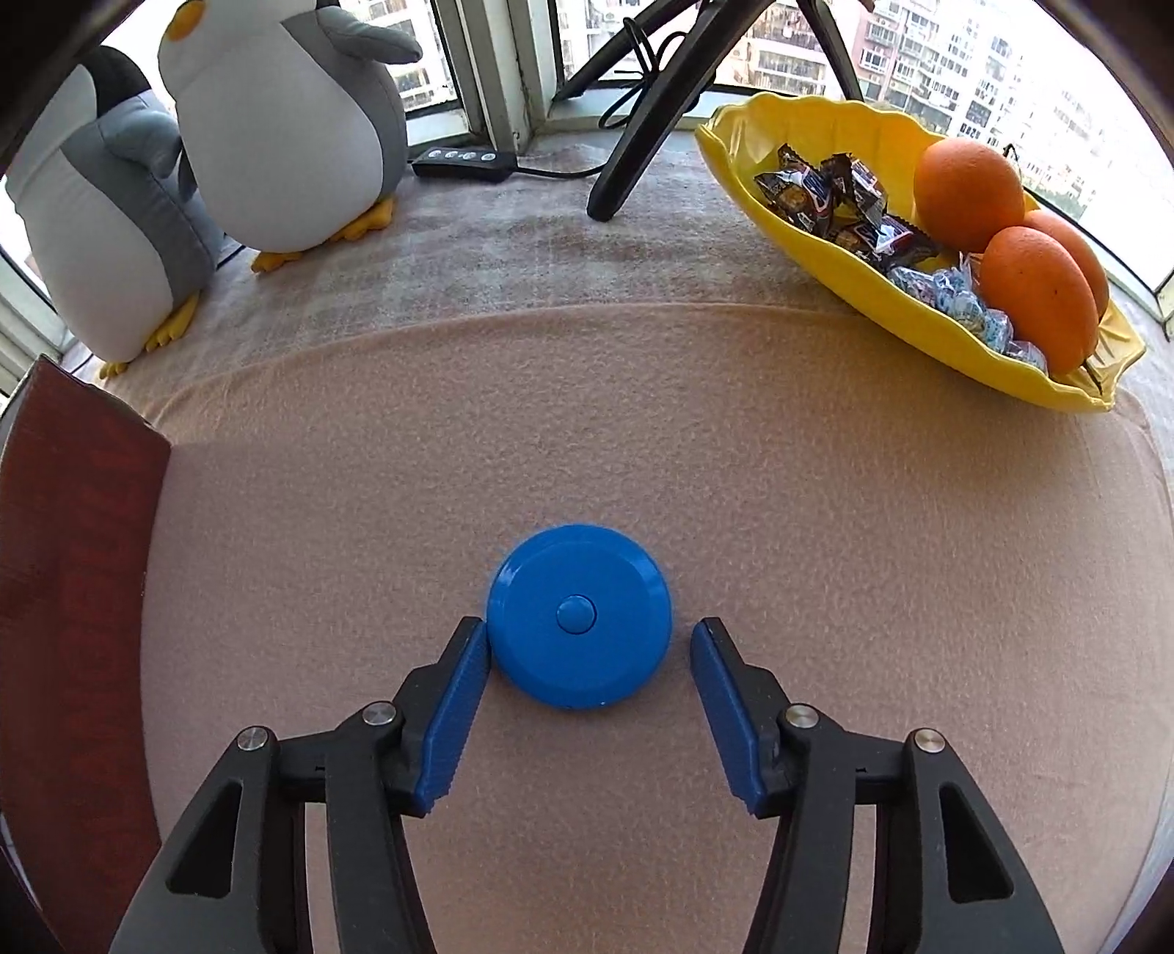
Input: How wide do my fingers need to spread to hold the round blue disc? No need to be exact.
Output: Roughly 2 inches.
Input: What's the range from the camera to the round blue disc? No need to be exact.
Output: About 5 inches.
